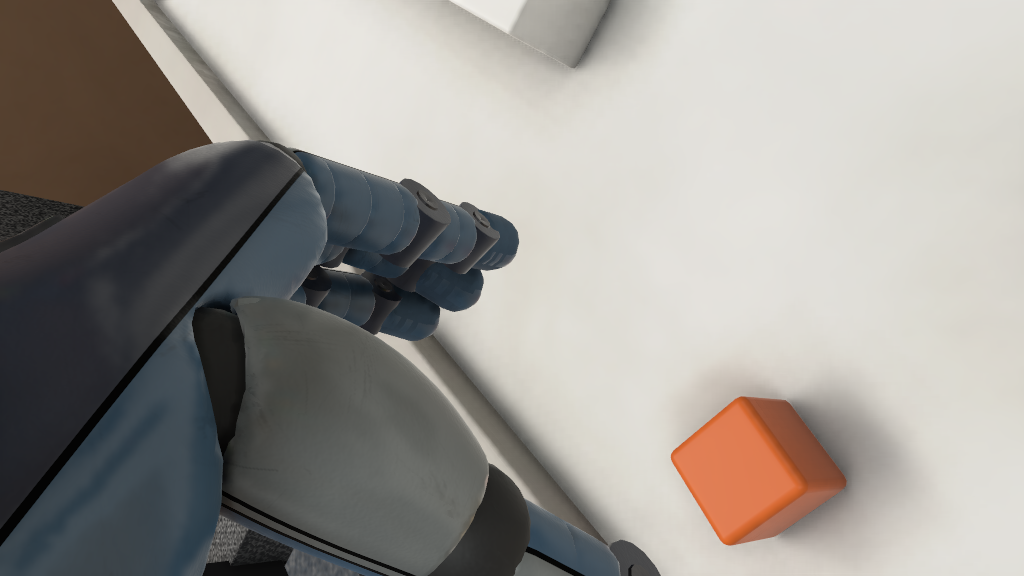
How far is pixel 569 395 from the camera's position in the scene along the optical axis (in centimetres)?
31.9

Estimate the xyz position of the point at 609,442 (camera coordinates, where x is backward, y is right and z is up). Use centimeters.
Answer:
(-30.1, 3.9, -6.2)

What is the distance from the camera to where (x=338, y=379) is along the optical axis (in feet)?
0.262

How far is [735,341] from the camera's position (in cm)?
26.9

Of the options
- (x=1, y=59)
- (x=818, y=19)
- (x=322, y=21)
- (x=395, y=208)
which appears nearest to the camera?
(x=395, y=208)

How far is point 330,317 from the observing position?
0.282 ft

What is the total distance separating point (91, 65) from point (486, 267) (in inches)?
93.21

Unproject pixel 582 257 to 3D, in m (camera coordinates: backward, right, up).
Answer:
(-0.325, 0.031, 0.013)

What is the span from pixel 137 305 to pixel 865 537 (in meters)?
0.227

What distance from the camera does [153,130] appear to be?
2.317 metres

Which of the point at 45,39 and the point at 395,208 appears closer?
the point at 395,208

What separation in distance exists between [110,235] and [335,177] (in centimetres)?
5.3

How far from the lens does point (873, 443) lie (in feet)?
0.761

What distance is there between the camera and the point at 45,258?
0.234 ft

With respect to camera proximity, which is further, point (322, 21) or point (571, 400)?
point (322, 21)

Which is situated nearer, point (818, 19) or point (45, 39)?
point (818, 19)

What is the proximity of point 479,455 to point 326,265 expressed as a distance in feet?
0.284

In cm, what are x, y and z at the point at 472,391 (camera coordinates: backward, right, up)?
(-35.4, -1.9, -4.9)

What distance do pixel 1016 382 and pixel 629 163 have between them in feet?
0.528

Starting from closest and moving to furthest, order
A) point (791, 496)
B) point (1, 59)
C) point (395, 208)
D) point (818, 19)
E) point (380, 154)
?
point (395, 208), point (791, 496), point (818, 19), point (380, 154), point (1, 59)

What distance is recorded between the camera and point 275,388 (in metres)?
0.076

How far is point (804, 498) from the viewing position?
21.8cm

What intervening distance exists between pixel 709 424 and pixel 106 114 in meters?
2.419
